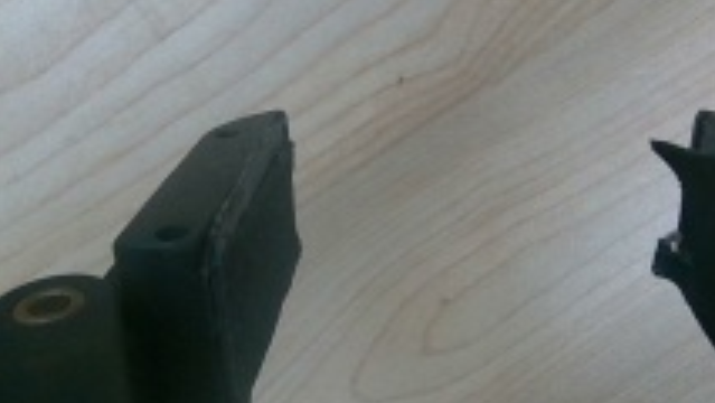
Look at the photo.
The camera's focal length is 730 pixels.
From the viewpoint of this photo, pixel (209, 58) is 18cm away.
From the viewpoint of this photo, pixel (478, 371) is 18cm away.
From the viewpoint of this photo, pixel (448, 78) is 18cm away.
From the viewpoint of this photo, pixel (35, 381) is 7cm away.
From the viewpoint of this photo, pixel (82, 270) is 19cm away.
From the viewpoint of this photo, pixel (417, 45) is 18cm away.
